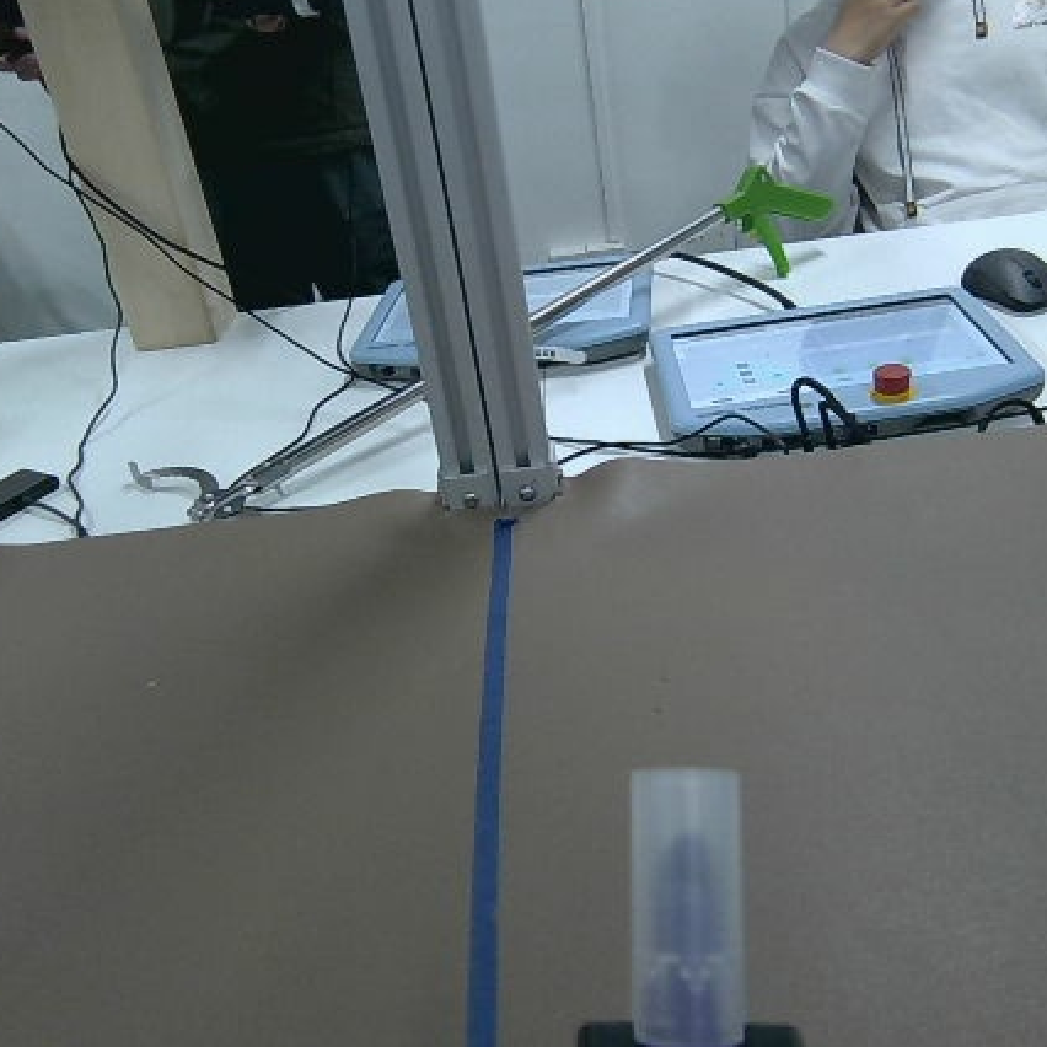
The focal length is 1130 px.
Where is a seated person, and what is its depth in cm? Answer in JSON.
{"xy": [976, 62], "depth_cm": 150.3}
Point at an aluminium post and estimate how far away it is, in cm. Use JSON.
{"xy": [458, 210], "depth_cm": 56.8}
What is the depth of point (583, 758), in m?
0.477
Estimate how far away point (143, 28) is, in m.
1.148
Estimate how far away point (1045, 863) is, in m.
0.403
